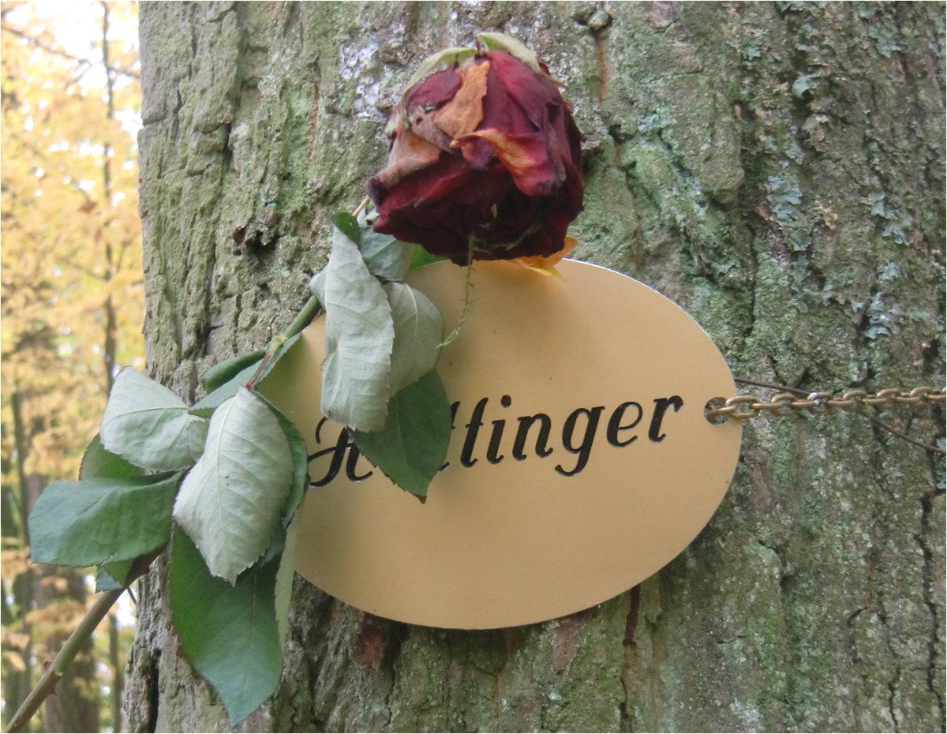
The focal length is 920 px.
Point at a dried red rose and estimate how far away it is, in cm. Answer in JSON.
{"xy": [481, 159], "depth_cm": 18.8}
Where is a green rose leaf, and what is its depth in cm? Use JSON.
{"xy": [355, 341], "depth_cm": 20.7}
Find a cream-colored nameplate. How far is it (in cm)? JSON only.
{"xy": [526, 454], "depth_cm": 23.2}
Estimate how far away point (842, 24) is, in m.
0.267
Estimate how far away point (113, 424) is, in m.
0.225
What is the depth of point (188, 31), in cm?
29.5
